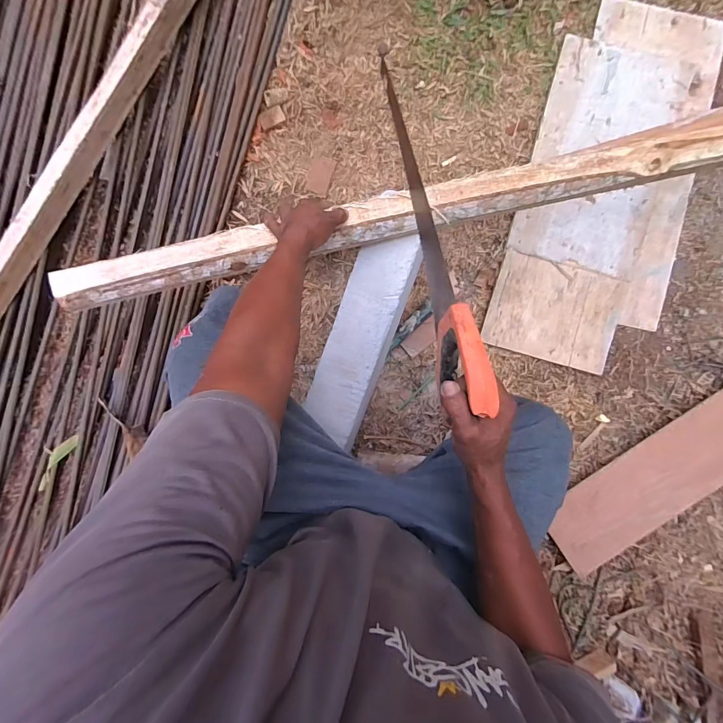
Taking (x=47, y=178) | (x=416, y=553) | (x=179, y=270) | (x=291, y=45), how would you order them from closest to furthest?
(x=416, y=553) < (x=179, y=270) < (x=47, y=178) < (x=291, y=45)

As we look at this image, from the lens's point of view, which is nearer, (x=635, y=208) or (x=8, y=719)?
(x=8, y=719)

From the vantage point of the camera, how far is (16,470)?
0.92m

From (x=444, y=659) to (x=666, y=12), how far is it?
4.802ft

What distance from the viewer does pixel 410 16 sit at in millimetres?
898

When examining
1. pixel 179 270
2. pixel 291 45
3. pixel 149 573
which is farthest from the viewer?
pixel 291 45

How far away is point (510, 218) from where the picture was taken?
906 millimetres

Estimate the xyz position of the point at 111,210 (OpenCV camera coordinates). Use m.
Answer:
(-0.594, -0.359, 0.871)

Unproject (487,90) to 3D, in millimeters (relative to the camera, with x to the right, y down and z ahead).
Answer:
(316, -677, 915)

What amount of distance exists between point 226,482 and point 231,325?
0.558 feet

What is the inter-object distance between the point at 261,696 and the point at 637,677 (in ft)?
4.12

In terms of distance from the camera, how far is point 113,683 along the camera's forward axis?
0.14 metres

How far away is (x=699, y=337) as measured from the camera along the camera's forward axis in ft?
2.98

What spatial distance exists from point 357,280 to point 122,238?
640 millimetres

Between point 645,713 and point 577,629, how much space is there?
0.24 meters

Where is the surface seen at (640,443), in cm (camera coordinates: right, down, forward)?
(69.1, 20.3, 90.5)

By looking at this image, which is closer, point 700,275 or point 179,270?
point 179,270

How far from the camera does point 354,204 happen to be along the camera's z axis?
600 mm

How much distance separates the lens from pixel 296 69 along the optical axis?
889 millimetres

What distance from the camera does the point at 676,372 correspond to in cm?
91.3

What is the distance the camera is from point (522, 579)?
15.80 inches

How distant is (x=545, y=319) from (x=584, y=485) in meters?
0.41
